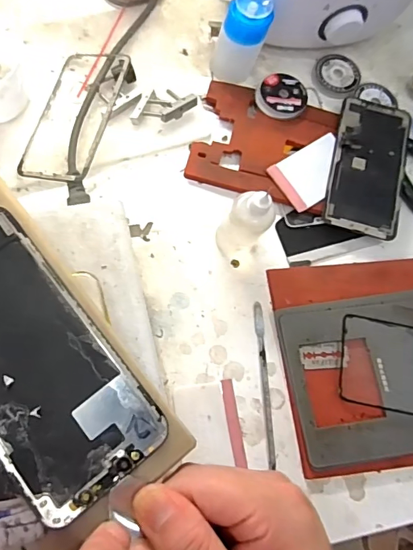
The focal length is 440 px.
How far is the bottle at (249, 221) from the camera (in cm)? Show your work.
Edge pixels: (269, 194), (219, 251)
Real span ≈ 6.1 cm
Apparent span = sqrt((269 - 219)^2 + (251 - 194)^2) = 76 px
Depth = focal length * real span / apparent span = 440 * 6.1 / 76 = 35.3 cm
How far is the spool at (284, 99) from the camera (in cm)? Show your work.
Edge pixels: (254, 97), (308, 97)
Real span ≈ 5.2 cm
Apparent span = 308 - 254 = 54 px
Depth = focal length * real span / apparent span = 440 * 5.2 / 54 = 42.4 cm
